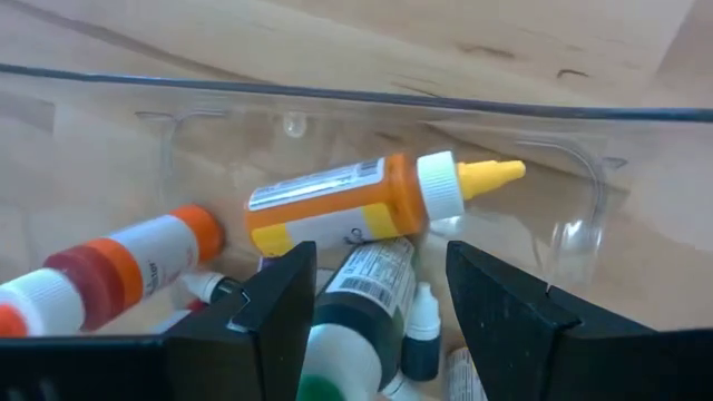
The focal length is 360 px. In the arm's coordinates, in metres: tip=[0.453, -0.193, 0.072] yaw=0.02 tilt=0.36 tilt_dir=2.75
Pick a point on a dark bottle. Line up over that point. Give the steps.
Dark bottle: pixel (362, 301)
Spot straight below the gripper: (413, 226)
Error right in the image: about -0.010 m
Error up in the image: about -0.018 m
Image right, in the arm's axes = (cos(yaw), sin(yaw)) = (cos(0.02), sin(0.02)) = (1.000, 0.020)
Image up, in the arm's axes = (-sin(yaw), cos(yaw)) = (-0.020, 1.000)
Move = error right * image right + error up * image up = -0.010 * (1.000, 0.020) + (-0.018) * (-0.020, 1.000) = (-0.010, -0.018) m
Target = tip + move = (0.453, -0.193) + (-0.010, -0.018) = (0.443, -0.211) m
Length of the move = sqrt((-0.010)^2 + (-0.018)^2) = 0.021 m
Lined up before moving (within 0.02 m)? 0.021 >= 0.02, so no
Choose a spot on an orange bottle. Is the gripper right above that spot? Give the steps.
Orange bottle: pixel (345, 206)
Spot straight below the gripper: (413, 226)
Error right in the image: about -0.027 m
Error up in the image: about 0.007 m
Image right, in the arm's axes = (cos(yaw), sin(yaw)) = (cos(0.02), sin(0.02)) = (1.000, 0.020)
Image up, in the arm's axes = (-sin(yaw), cos(yaw)) = (-0.020, 1.000)
Move = error right * image right + error up * image up = -0.027 * (1.000, 0.020) + 0.007 * (-0.020, 1.000) = (-0.027, 0.006) m
Target = tip + move = (0.453, -0.193) + (-0.027, 0.006) = (0.426, -0.187) m
Length of the move = sqrt((-0.027)^2 + 0.006^2) = 0.028 m
Lined up (within 0.02 m)? 0.028 >= 0.02, so no
